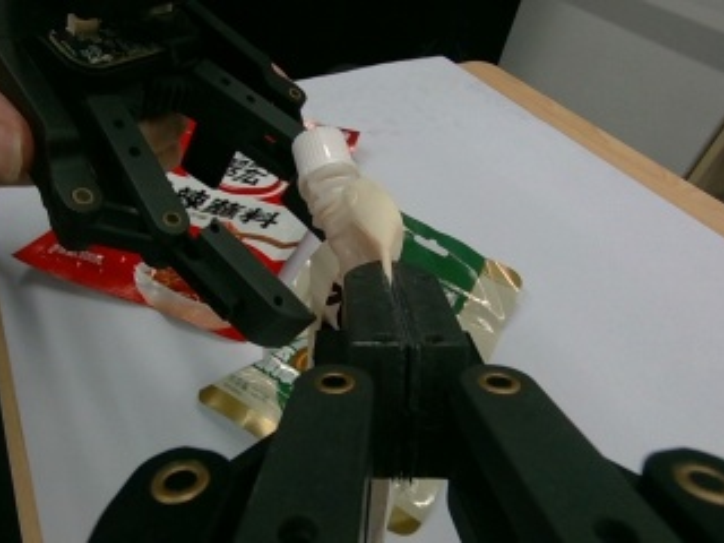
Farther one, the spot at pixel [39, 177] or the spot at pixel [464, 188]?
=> The spot at pixel [464, 188]
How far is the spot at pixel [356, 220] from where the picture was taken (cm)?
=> About 15.1 centimetres
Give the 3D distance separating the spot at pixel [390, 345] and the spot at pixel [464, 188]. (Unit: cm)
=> About 35.1 centimetres
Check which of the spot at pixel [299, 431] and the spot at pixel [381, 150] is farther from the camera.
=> The spot at pixel [381, 150]
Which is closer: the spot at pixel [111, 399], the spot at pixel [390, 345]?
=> The spot at pixel [390, 345]
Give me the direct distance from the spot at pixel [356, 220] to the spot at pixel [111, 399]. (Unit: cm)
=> About 18.1 centimetres
